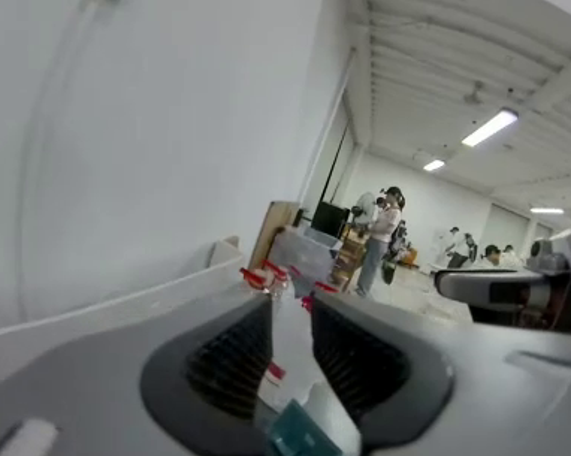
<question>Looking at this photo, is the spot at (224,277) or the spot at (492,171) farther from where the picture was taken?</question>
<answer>the spot at (492,171)</answer>
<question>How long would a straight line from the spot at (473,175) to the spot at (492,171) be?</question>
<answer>0.83 m</answer>
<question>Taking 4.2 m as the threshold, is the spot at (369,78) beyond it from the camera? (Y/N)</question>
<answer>N</answer>
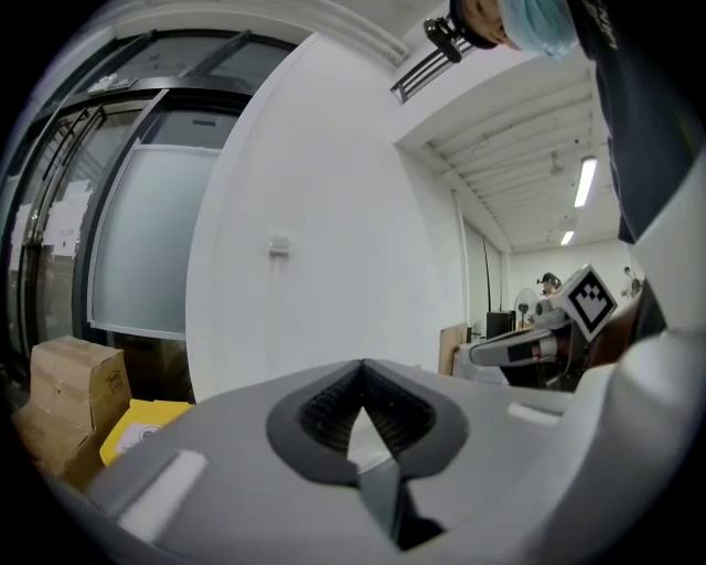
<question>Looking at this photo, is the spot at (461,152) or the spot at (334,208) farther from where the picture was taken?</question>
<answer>the spot at (461,152)</answer>
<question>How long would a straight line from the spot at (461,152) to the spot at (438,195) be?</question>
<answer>0.63 m</answer>
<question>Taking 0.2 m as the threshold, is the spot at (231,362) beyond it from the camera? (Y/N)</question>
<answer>Y</answer>
